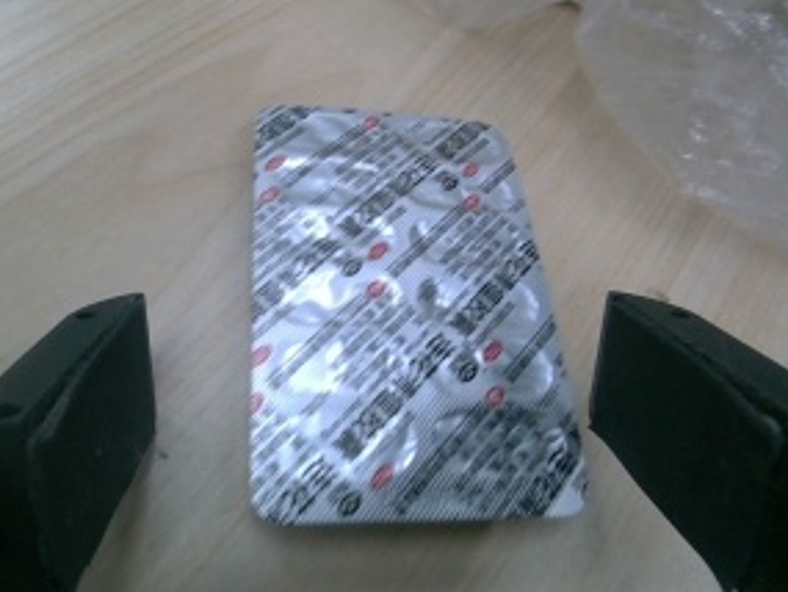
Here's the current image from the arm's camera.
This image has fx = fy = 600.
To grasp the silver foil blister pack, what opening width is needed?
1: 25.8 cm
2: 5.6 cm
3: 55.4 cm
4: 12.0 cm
2: 5.6 cm
